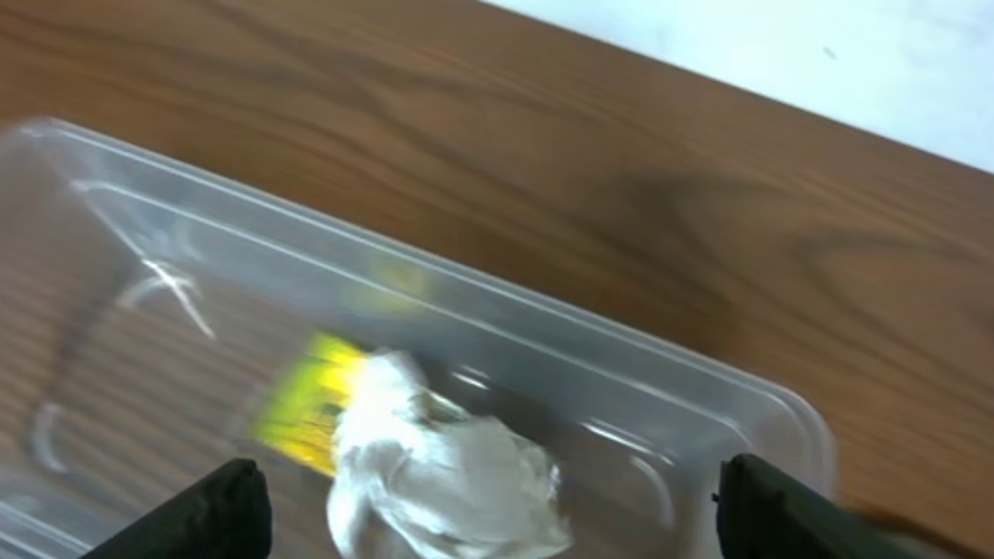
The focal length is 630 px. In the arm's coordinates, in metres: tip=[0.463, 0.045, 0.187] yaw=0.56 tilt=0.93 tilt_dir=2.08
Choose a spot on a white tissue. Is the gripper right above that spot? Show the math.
White tissue: at (455, 480)
Going straight down, the gripper lands at: (450, 548)
Offset right in the picture ≈ 0.002 m
Offset up in the picture ≈ 0.024 m
Picture right, in the arm's axes = (cos(yaw), sin(yaw)) = (cos(0.56), sin(0.56)) = (0.847, 0.531)
Picture up, in the arm's axes = (-sin(yaw), cos(yaw)) = (-0.531, 0.847)
Move = offset right * picture right + offset up * picture up = 0.002 * (0.847, 0.531) + 0.024 * (-0.531, 0.847) = (-0.011, 0.021) m
Goal = tip + move = (0.463, 0.045) + (-0.011, 0.021) = (0.452, 0.066) m
Length of the move = sqrt((-0.011)^2 + 0.021^2) = 0.024 m
Lined up (within 0.02 m)? 0.024 >= 0.02, so no
